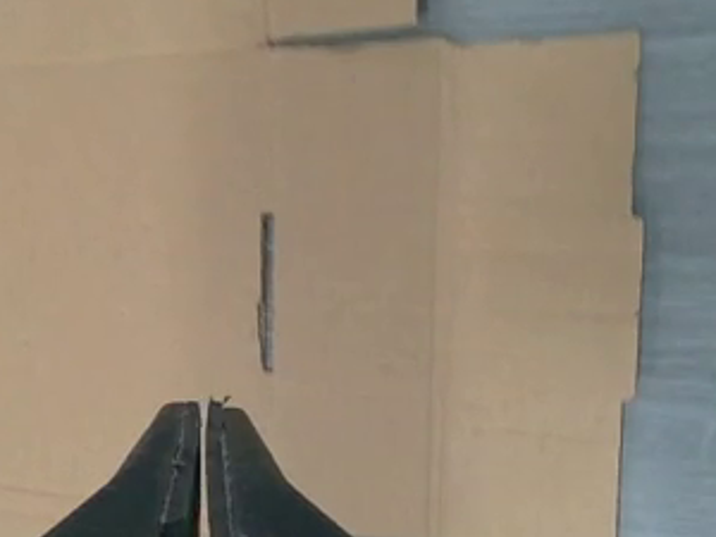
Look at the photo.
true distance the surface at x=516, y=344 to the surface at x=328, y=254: 7.3 cm
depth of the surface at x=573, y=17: 32.1 cm
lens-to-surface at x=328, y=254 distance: 34.6 cm
